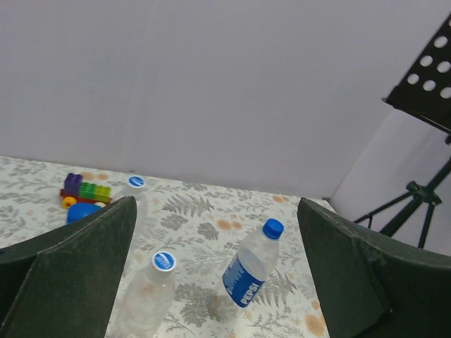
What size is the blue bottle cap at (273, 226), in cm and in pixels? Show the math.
Real size ≈ 2.9 cm
Endpoints: (268, 237), (277, 220)
Size in pixels = √((277 - 268)² + (237 - 220)²) = 19 px
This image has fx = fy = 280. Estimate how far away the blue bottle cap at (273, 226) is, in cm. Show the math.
Depth = focal length · real size / size in pixels = 280 · 2.9 / 19 = 42.7 cm
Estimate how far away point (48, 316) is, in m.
0.076
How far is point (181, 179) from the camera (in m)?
0.875
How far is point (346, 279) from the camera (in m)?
0.093
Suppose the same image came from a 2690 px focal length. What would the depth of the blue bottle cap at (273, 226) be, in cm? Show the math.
Depth = focal length · real size / size in pixels = 2690 · 2.9 / 19 = 410.6 cm
